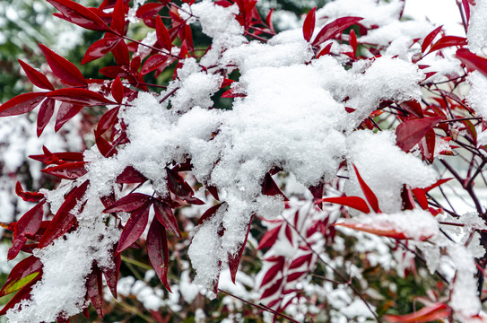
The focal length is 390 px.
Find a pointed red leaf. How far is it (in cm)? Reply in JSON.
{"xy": [159, 251], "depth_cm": 26.2}
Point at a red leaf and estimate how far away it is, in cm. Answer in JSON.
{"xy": [79, 97], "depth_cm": 25.5}
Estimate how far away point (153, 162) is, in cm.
26.0
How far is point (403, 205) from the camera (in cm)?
21.2
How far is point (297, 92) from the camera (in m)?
0.253
